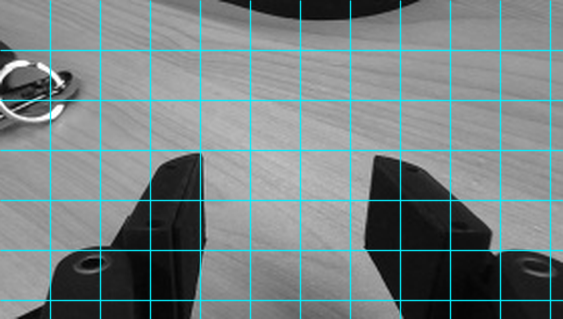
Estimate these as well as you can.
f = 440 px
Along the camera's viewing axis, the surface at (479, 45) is 18.6 cm out.
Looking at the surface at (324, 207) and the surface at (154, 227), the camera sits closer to the surface at (154, 227).
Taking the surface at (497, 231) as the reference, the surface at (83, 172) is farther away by 2.8 cm.
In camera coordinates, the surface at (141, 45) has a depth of 20.9 cm.
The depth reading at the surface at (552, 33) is 18.6 cm.
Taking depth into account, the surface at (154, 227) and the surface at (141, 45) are 15.8 cm apart.
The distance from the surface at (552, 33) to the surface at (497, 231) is 9.6 cm.
